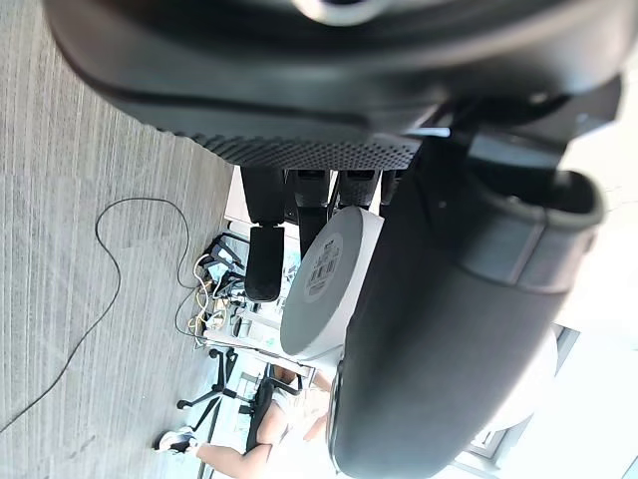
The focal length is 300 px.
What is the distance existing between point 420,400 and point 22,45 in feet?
3.140

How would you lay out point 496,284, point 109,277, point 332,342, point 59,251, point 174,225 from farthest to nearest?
point 174,225
point 109,277
point 59,251
point 332,342
point 496,284

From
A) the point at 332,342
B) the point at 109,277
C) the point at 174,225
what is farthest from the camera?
the point at 174,225

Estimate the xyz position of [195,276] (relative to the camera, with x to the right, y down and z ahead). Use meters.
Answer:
(-0.689, 0.114, 1.475)

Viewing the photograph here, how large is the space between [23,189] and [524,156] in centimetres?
98.8

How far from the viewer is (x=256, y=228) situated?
0.499ft

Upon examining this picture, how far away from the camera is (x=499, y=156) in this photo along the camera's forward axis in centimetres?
4.3

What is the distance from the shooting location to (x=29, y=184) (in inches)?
26.89

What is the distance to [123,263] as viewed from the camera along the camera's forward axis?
1.024 metres

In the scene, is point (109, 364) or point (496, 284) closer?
point (496, 284)

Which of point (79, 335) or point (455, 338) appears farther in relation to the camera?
point (79, 335)

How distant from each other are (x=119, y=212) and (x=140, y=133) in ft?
0.836

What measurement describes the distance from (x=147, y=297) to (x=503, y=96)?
1409 millimetres

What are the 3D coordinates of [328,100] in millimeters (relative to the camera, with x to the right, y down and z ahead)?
(-1, -23, 45)

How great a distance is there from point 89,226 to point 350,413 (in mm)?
1079

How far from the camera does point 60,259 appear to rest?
0.812 meters

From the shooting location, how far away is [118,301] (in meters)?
1.055

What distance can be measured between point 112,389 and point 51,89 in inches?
42.54

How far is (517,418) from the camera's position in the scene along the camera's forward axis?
112 millimetres

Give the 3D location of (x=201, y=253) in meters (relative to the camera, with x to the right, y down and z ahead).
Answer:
(-0.652, 0.000, 1.460)

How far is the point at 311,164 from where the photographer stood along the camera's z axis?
0.315 ft

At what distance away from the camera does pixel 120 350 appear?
1.151 m

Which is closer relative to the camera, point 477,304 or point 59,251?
point 477,304
